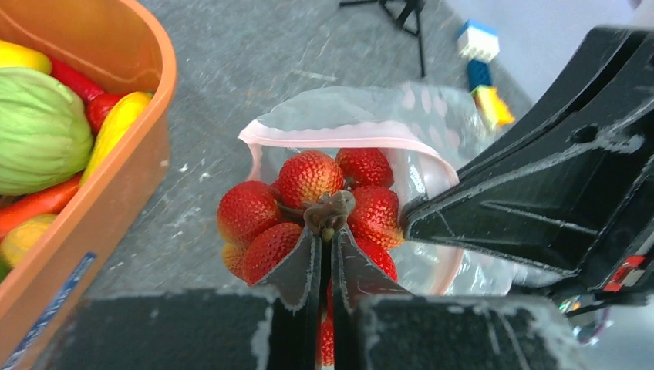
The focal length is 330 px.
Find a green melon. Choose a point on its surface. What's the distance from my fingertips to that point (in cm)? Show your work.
Where the fingertips would meet: at (327, 227), depth ≈ 14.9 cm
Green melon: at (34, 131), depth ≈ 23.6 cm
Forward = object depth − fingertip depth = 23.6 − 14.9 = 8.7 cm
Right of the fingertips ≈ -21.1 cm
Down from the fingertips ≈ -5.8 cm
Distance = √(forward² + right² + down²) = √(8.7² + (-21.1)² + (-5.8)²) = 23.5 cm
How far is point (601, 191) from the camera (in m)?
0.14
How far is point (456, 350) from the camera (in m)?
0.03
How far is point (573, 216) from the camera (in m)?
0.14
